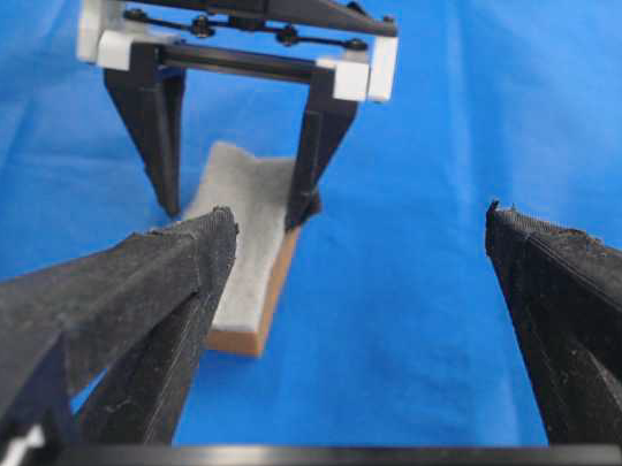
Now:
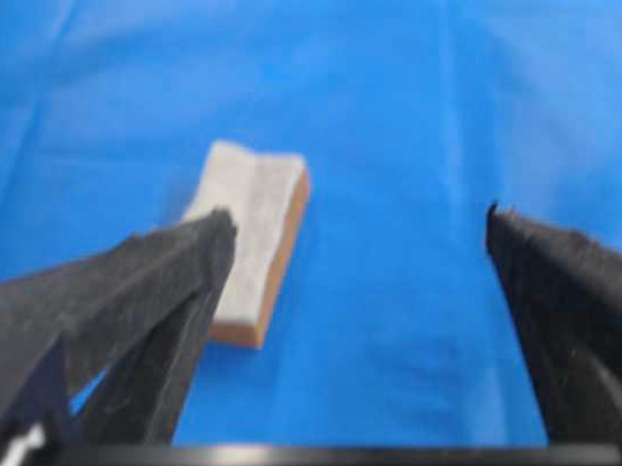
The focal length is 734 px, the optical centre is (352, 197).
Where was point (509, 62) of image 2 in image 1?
[516, 55]
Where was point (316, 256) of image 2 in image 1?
[318, 259]
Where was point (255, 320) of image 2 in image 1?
[255, 327]
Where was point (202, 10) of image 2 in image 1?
hidden
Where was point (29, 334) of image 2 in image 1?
on the gripper
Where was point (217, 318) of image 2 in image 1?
[216, 323]
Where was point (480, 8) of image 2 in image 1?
out of view
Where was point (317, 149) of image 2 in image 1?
hidden
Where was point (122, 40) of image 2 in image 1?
hidden
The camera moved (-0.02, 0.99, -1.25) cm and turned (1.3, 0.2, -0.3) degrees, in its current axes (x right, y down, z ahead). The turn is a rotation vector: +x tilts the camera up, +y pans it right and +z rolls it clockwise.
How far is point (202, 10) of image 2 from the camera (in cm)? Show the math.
Same point in image 1: hidden, so can't triangulate
Estimated depth ≈ 51.2 cm
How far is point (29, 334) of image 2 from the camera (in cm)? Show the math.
Same point in image 1: it moves with the camera, so can't triangulate
Estimated depth ≈ 9.3 cm
